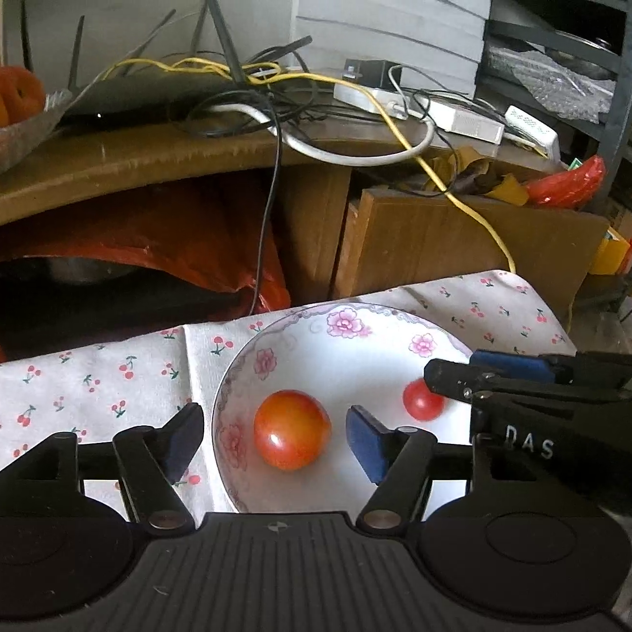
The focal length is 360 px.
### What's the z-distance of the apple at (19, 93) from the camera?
20.3 cm

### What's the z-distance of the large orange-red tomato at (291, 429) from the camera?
18.0 cm

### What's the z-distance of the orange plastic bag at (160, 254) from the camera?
31.6 cm

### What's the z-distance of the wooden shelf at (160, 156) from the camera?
22.0 cm

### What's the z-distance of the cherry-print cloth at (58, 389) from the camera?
23.6 cm

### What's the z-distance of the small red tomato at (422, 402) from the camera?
21.2 cm

